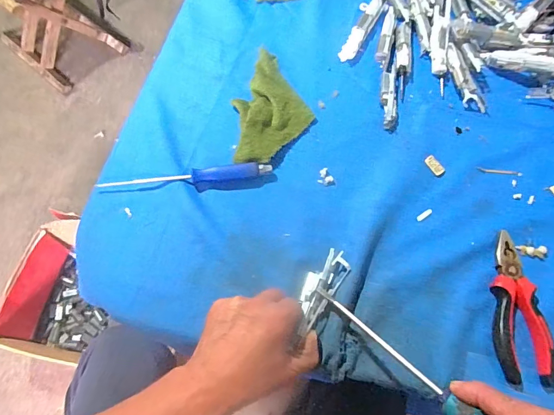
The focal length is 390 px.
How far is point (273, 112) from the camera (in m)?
0.455
